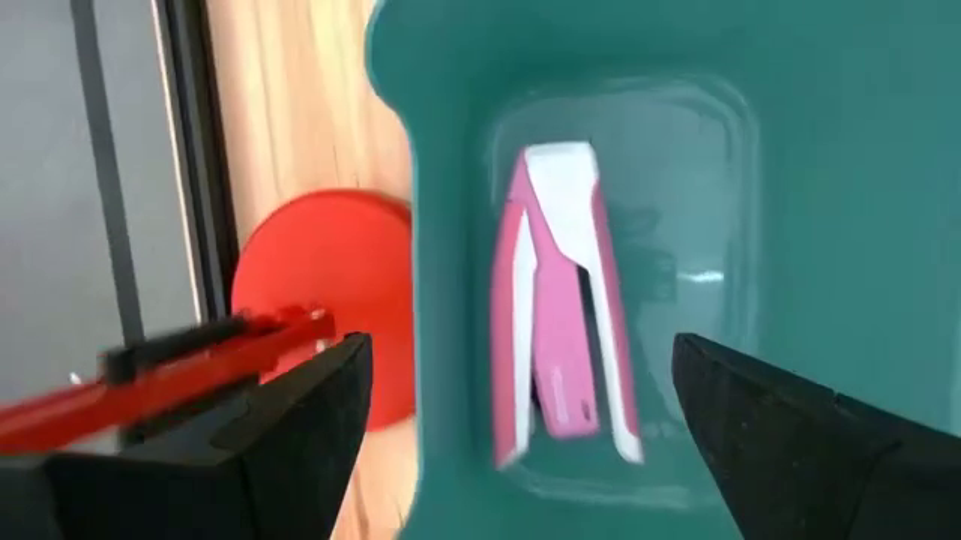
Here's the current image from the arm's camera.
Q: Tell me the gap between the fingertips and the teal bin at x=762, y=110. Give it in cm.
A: 20.2
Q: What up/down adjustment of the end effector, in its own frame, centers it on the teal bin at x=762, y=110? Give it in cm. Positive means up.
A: 5.1
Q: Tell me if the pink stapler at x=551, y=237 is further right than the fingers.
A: Yes.
